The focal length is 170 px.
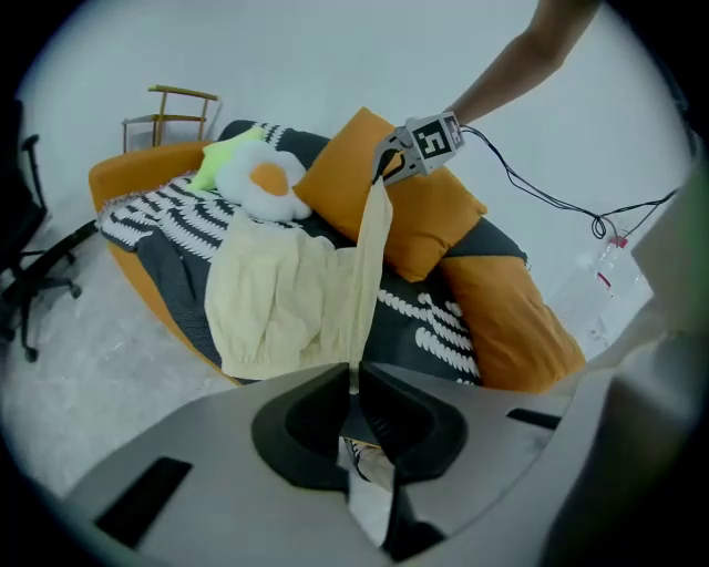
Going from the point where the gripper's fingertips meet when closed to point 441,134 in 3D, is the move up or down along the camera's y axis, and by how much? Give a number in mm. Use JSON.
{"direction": "up", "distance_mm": 287}

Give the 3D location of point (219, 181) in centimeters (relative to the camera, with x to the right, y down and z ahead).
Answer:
(-43.4, -32.1, 40.6)

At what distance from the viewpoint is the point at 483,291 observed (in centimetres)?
43.6

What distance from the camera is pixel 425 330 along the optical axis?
0.364 meters

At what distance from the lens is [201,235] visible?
12.88 inches

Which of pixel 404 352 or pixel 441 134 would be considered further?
pixel 404 352

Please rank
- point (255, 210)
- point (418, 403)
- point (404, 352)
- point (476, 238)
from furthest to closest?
point (476, 238), point (255, 210), point (404, 352), point (418, 403)

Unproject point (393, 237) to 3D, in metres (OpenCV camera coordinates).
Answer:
(0.122, -0.131, 0.496)

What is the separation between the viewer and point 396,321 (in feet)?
1.177

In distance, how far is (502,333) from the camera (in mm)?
338

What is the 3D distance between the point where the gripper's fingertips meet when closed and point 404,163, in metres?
0.351

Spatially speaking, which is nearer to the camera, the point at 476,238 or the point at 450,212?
the point at 450,212

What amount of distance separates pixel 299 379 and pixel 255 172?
0.649m

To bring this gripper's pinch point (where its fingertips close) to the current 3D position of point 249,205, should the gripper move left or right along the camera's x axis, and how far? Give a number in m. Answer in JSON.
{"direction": "left", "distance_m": 0.332}

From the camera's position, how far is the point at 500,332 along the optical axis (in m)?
0.344

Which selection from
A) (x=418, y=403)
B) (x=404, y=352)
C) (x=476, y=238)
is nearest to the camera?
(x=418, y=403)

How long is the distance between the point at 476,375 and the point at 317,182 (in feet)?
2.411

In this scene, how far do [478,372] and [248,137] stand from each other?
43.98 inches

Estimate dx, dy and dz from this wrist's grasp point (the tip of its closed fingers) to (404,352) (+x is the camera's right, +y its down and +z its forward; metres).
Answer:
(0.092, 0.090, 0.197)

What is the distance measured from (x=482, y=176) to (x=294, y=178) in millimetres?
753

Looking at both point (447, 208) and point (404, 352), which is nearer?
point (404, 352)

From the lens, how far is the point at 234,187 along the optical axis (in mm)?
426

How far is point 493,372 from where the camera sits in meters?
0.304

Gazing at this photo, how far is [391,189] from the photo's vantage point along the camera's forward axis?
463mm

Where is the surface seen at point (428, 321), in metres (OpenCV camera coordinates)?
(0.183, 0.103, 0.387)

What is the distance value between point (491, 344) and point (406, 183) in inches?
20.31

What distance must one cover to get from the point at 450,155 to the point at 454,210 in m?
0.290
